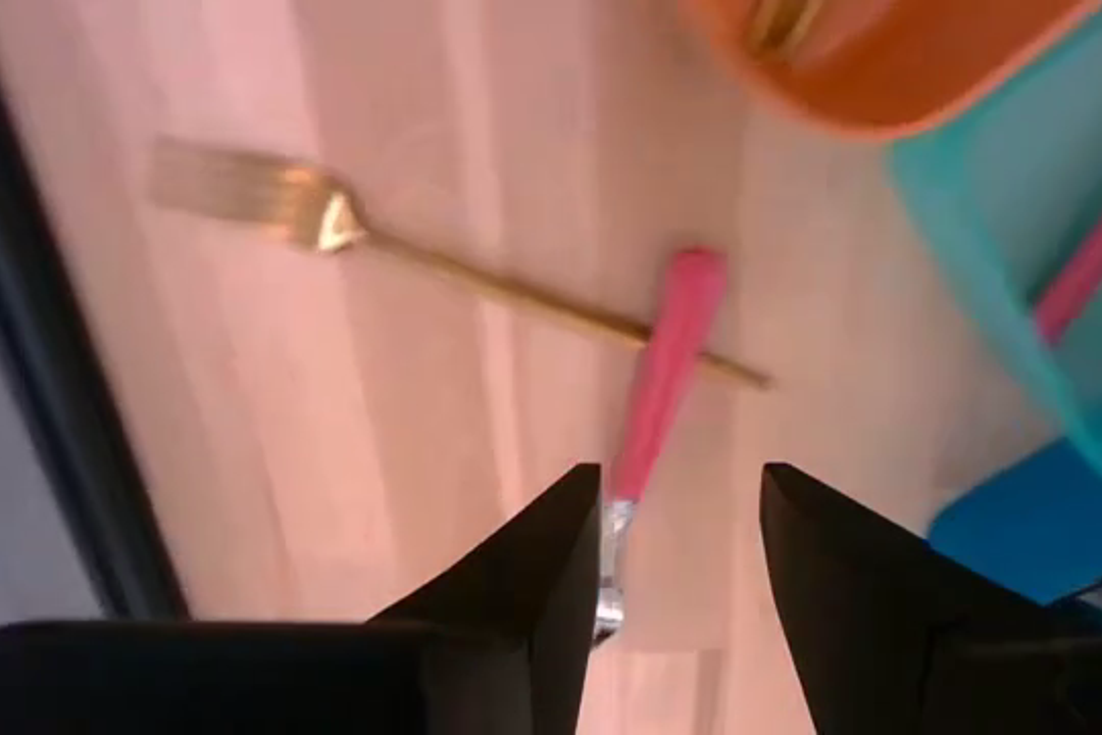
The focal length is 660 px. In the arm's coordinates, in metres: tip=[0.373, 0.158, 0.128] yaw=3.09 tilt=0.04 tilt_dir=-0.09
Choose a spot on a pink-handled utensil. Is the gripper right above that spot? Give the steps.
Pink-handled utensil: pixel (658, 368)
Going straight down, the gripper lands at: (663, 306)
Gap right in the image ≈ -0.001 m
Gap up in the image ≈ -0.022 m
Image right, in the arm's axes = (cos(yaw), sin(yaw)) = (cos(3.09), sin(3.09)) = (-0.999, 0.052)
Image up, in the arm's axes = (-sin(yaw), cos(yaw)) = (-0.052, -0.999)
Move = gap right × image right + gap up × image up = -0.001 × (-0.999, 0.052) + (-0.022) × (-0.052, -0.999) = (0.002, 0.022) m
New position = tip + move = (0.373, 0.158) + (0.002, 0.022) = (0.375, 0.180) m
Length of the move = √(0.002² + 0.022²) = 0.022 m
Lined up (within 0.02 m)? 0.022 ≥ 0.02, so no
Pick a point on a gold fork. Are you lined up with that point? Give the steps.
Gold fork: pixel (472, 276)
Going straight down, the gripper lands at: (663, 306)
Gap right in the image ≈ -0.067 m
Gap up in the image ≈ 0.009 m
Image right, in the arm's axes = (cos(yaw), sin(yaw)) = (cos(3.09), sin(3.09)) = (-0.999, 0.052)
Image up, in the arm's axes = (-sin(yaw), cos(yaw)) = (-0.052, -0.999)
Move = gap right × image right + gap up × image up = -0.067 × (-0.999, 0.052) + 0.009 × (-0.052, -0.999) = (0.066, -0.012) m
New position = tip + move = (0.373, 0.158) + (0.066, -0.012) = (0.439, 0.146) m
Length of the move = √(0.066² + (-0.012)²) = 0.067 m
Lined up (within 0.02 m)? 0.067 ≥ 0.02, so no
